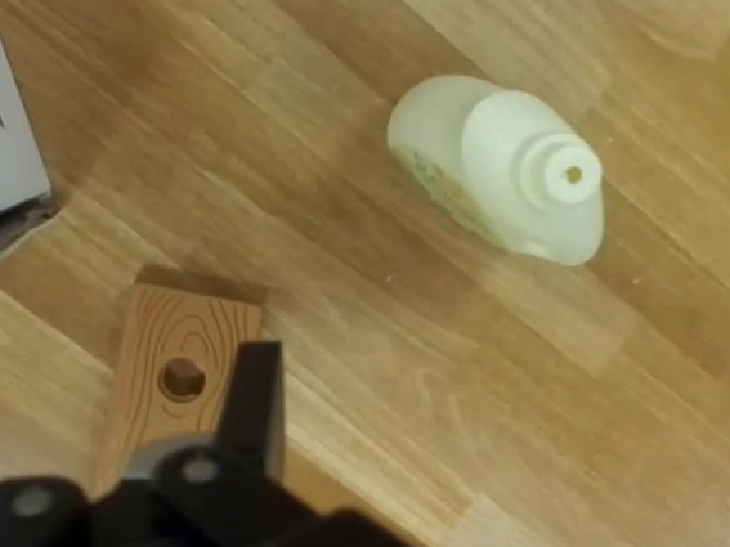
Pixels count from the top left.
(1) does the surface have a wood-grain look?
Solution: Yes, wood-grain planks.
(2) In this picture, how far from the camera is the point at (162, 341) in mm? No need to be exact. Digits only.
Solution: 286
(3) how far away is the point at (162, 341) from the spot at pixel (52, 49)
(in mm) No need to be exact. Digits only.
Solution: 92
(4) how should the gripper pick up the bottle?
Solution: Grip gently around the body, don't squeeze hard.
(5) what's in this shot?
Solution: A top-down view of a wood-grain surface with a translucent whitish bottle, a brown wood-patterned piece with a round hole, part of a white object at the left edge, and dark gripper parts at the bottom.
